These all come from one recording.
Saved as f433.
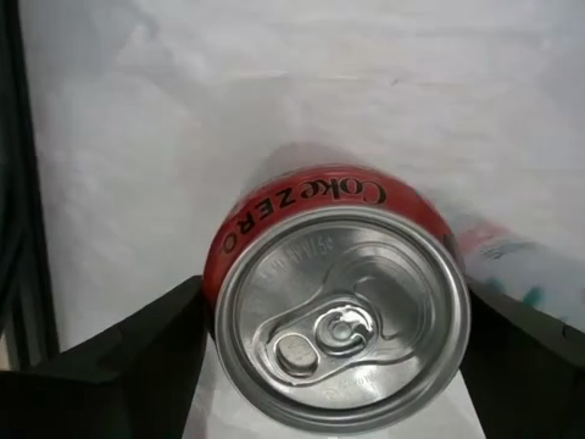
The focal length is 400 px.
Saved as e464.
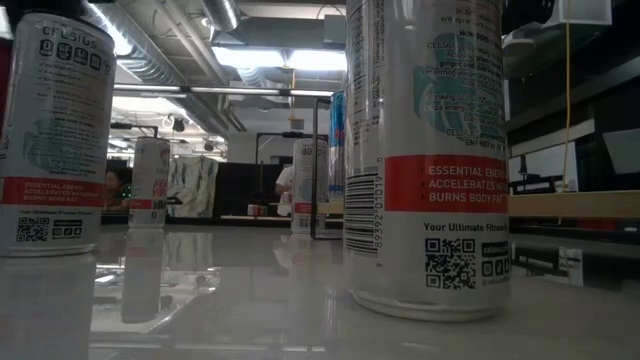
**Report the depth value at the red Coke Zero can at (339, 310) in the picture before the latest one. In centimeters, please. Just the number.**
8.1

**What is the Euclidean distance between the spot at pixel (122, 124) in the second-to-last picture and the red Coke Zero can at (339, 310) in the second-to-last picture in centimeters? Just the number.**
18.8

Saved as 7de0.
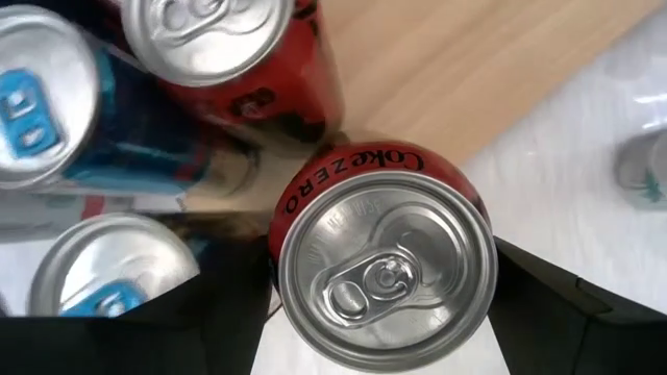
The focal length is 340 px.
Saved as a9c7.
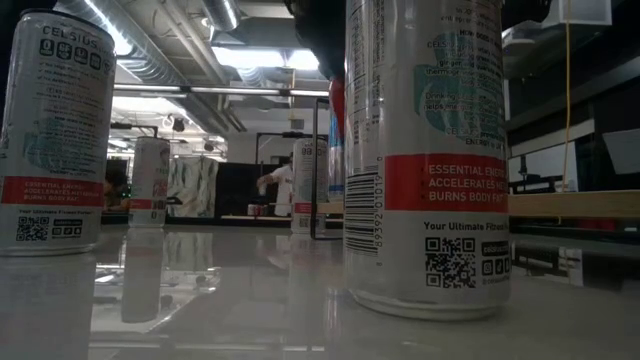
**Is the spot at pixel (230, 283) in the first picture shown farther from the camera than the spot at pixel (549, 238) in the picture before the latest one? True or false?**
false

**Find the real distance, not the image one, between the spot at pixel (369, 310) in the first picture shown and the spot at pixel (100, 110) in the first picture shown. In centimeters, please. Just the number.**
19.9

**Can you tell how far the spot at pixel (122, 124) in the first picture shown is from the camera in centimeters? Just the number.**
21.9

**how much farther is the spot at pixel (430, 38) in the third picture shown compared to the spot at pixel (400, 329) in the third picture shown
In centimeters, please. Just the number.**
13.2

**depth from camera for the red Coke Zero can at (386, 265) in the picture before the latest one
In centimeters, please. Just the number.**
8.0

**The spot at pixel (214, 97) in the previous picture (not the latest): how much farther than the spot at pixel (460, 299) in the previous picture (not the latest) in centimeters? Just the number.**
2.5

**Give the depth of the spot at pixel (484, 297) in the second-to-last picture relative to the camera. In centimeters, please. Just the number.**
8.1

